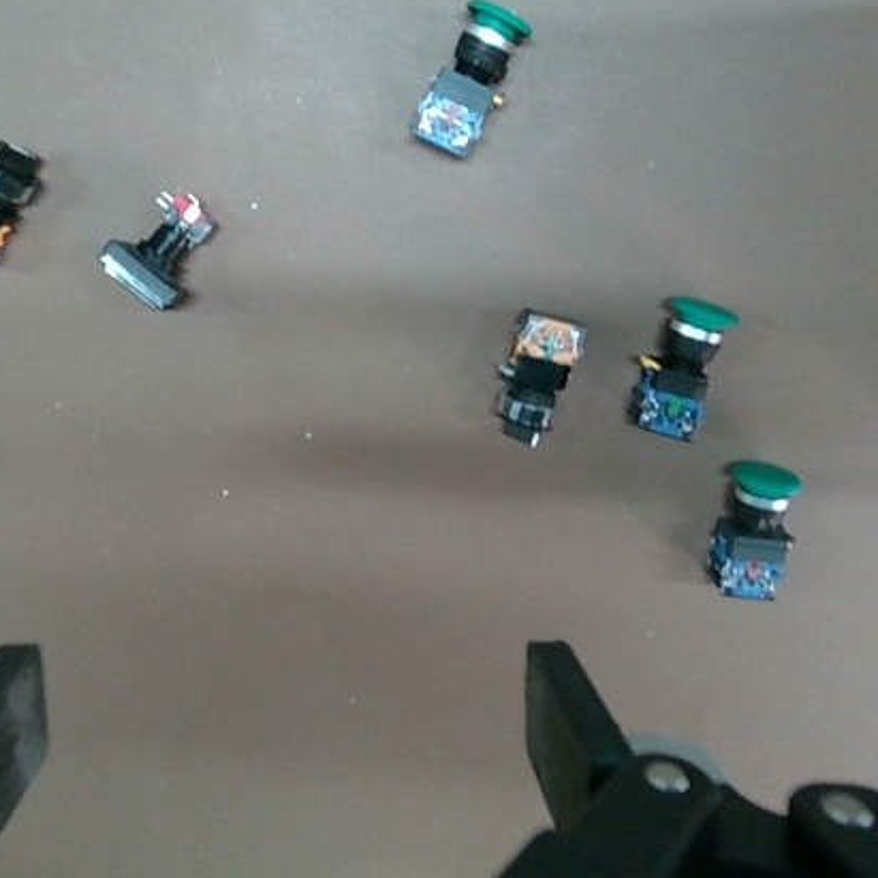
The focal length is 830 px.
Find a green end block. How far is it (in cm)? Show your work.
Position in the image: (765, 481)
Opposite edges: (735, 480), (802, 480)
Size in pixels = 802 − 735 = 67 px
True size ≈ 3.7 cm
Distance = focal length × true size ÷ size in pixels = 830 × 3.7 ÷ 67 = 45.8 cm
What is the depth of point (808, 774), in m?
0.55
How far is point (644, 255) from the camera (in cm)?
48.3
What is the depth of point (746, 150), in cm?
46.6
